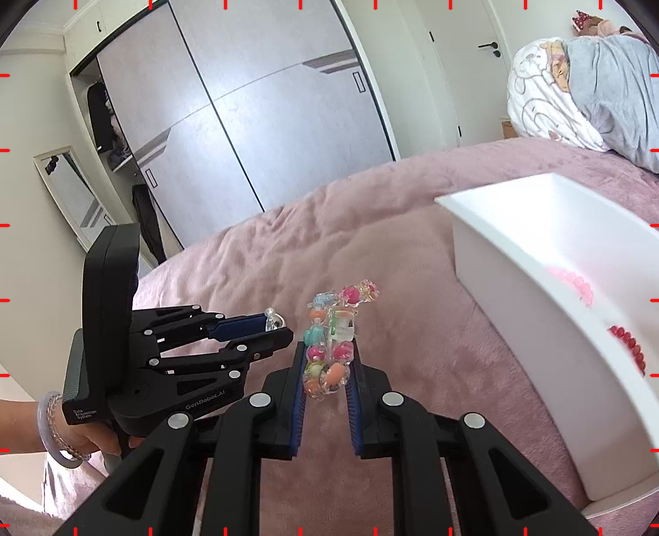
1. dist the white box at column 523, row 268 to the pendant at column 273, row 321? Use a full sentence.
Measured in 3D, the distance from the white box at column 523, row 268 to the pendant at column 273, row 321 is 7.4 inches.
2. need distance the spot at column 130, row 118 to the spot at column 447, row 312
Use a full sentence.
A straight line from the spot at column 130, row 118 to the spot at column 447, row 312 would be 78.1 inches long.
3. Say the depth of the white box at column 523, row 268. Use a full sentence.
The white box at column 523, row 268 sits 5.1 inches from the camera.
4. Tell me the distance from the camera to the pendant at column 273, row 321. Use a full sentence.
The distance from the camera to the pendant at column 273, row 321 is 8.4 inches.
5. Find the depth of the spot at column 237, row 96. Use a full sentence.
The camera sees the spot at column 237, row 96 at a depth of 50.1 inches.
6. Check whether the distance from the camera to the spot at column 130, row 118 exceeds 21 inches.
yes
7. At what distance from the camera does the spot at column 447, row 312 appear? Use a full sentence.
The image puts the spot at column 447, row 312 at a depth of 9.4 inches.
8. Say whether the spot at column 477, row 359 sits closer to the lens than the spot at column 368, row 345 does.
yes
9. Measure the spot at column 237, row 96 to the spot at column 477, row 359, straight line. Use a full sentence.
The straight-line distance between the spot at column 237, row 96 and the spot at column 477, row 359 is 66.0 inches.
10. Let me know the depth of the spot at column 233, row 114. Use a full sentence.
From where the picture was taken, the spot at column 233, row 114 is about 52.3 inches away.
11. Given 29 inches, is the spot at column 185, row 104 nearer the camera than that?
no
